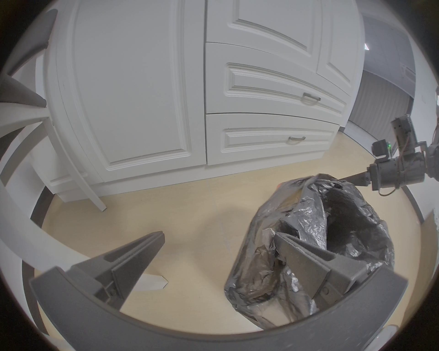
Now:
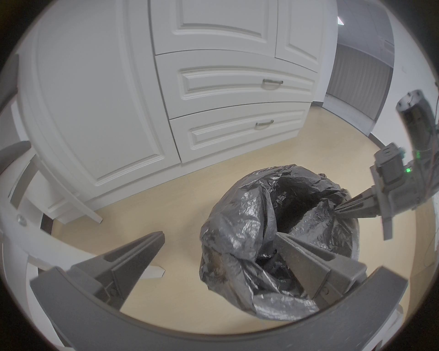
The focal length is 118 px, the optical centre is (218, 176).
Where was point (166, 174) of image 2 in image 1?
[187, 173]
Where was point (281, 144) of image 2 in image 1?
[307, 163]
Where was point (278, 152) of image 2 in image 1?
[304, 171]
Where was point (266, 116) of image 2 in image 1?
[299, 132]
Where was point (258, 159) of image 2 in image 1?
[284, 175]
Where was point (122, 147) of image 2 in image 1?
[147, 133]
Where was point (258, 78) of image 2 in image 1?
[300, 90]
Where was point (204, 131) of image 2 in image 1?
[238, 134]
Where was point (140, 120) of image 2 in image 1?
[175, 107]
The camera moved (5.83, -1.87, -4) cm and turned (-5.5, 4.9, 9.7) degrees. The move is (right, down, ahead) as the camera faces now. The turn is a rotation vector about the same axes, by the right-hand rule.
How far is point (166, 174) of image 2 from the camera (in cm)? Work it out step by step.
Same point in image 1: (187, 173)
Lens distortion: small
With the camera's turn undone = (187, 173) rotated by (5.5, -4.9, -9.7) degrees = (175, 168)
Shift in x = 175 − 166 = 9 px, too small to triangulate
Depth by eye ≈ 46.7 cm
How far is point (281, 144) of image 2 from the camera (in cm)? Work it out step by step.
Same point in image 1: (307, 163)
Lens distortion: too large to triangulate
Depth by eye ≈ 67.0 cm
